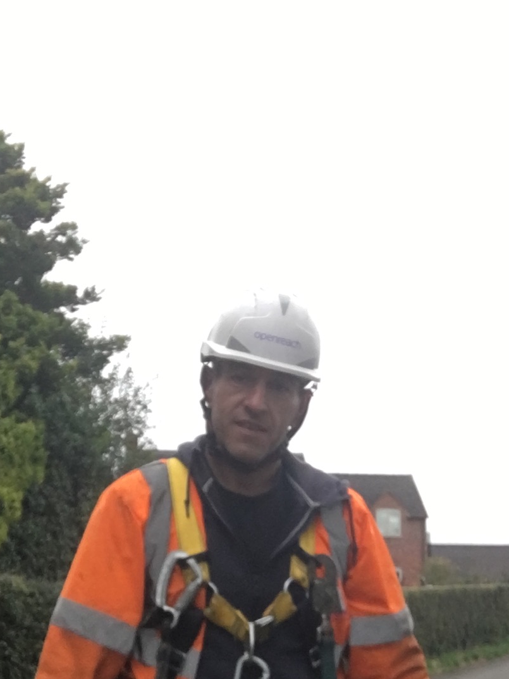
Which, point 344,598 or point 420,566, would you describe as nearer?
point 344,598

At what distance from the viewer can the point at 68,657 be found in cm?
296

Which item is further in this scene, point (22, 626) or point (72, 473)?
point (72, 473)

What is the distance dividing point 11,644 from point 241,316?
46.5 ft

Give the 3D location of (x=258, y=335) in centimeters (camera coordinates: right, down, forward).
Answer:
(1, -1, 328)

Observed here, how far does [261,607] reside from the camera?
3063 millimetres

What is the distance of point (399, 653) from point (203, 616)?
487 mm

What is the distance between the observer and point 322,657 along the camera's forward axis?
3.04 meters

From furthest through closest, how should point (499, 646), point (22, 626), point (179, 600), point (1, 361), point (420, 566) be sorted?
point (420, 566), point (499, 646), point (1, 361), point (22, 626), point (179, 600)

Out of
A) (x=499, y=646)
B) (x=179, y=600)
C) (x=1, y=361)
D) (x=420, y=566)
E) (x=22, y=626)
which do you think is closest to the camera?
(x=179, y=600)

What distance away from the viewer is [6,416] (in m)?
26.4

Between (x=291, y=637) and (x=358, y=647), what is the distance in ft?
0.64

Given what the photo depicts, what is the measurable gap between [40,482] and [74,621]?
80.8 feet

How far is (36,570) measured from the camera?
2728 centimetres

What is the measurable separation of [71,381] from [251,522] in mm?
25800

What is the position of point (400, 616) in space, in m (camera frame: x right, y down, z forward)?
(0.33, 0.62, 3.23)

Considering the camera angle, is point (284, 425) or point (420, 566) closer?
point (284, 425)

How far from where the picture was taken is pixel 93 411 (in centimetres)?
2902

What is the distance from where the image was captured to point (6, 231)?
2875 cm

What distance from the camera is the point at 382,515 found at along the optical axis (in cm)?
7521

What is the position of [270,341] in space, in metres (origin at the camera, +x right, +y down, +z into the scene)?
(0.04, 0.00, 3.28)

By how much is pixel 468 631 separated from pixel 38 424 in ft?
72.8

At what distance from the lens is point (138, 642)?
9.92 ft
